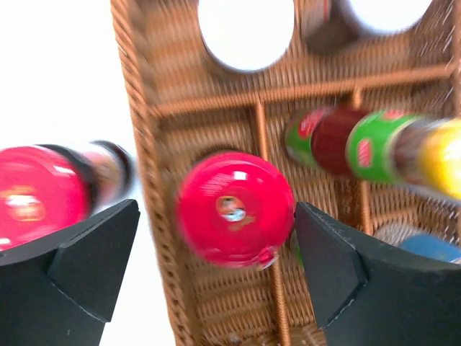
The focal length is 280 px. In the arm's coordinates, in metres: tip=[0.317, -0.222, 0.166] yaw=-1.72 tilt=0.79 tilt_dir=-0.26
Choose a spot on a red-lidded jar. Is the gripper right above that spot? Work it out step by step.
Red-lidded jar: at (53, 185)
Going straight down, the gripper lands at: (214, 205)
Error right in the image ≈ -0.089 m
Error up in the image ≈ 0.010 m
Image right, in the arm's axes = (cos(yaw), sin(yaw)) = (cos(-1.72), sin(-1.72)) = (-0.149, -0.989)
Image up, in the arm's axes = (-sin(yaw), cos(yaw)) = (0.989, -0.149)
Move = error right × image right + error up × image up = -0.089 × (-0.149, -0.989) + 0.010 × (0.989, -0.149) = (0.023, 0.087) m
Goal = tip + move = (0.317, -0.222) + (0.023, 0.087) = (0.340, -0.135) m
Length of the move = √(0.023² + 0.087²) = 0.090 m
Lined up (within 0.02 m)? 0.090 ≥ 0.02, so no
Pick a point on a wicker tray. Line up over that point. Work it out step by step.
Wicker tray: at (186, 112)
Going straight down, the gripper lands at: (214, 205)
Error right in the image ≈ -0.017 m
Error up in the image ≈ 0.060 m
Image right, in the arm's axes = (cos(yaw), sin(yaw)) = (cos(-1.72), sin(-1.72)) = (-0.149, -0.989)
Image up, in the arm's axes = (-sin(yaw), cos(yaw)) = (0.989, -0.149)
Move = error right × image right + error up × image up = -0.017 × (-0.149, -0.989) + 0.060 × (0.989, -0.149) = (0.062, 0.008) m
Goal = tip + move = (0.317, -0.222) + (0.062, 0.008) = (0.379, -0.214) m
Length of the move = √(0.062² + 0.008²) = 0.063 m
Lined up already (within 0.02 m)? 0.063 ≥ 0.02, so no
